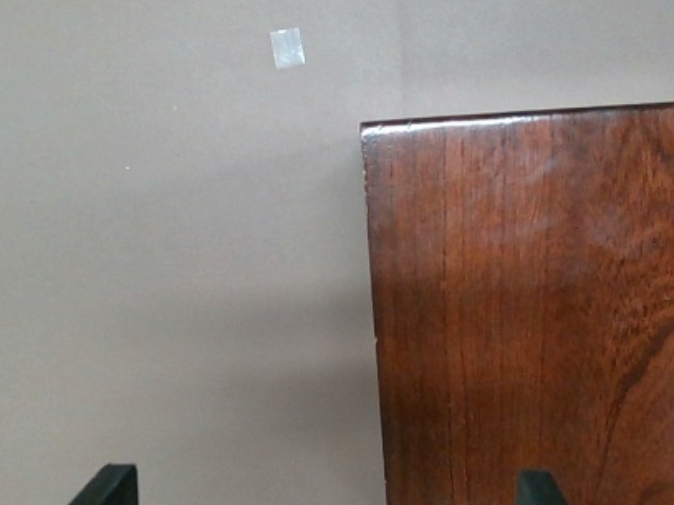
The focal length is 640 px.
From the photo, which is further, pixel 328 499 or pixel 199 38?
pixel 328 499

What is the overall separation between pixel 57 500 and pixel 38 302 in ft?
0.599

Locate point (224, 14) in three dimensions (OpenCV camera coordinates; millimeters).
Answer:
(-90, -193, 518)

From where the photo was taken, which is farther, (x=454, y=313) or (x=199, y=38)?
(x=199, y=38)

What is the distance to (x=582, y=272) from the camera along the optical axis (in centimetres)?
32.5

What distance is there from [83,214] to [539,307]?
0.392 metres

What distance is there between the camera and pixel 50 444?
58.3cm

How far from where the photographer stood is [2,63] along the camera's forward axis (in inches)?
21.06

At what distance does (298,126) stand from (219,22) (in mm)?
105

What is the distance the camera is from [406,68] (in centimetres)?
51.6

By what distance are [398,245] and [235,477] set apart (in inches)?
13.50

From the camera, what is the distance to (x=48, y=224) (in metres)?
0.553

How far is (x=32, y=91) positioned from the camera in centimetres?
53.7

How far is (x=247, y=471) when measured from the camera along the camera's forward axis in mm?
575

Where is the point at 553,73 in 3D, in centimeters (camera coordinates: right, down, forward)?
(17.6, -14.5, 50.9)

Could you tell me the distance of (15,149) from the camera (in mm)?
545

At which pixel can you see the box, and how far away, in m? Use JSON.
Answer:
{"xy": [611, 366], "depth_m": 0.332}
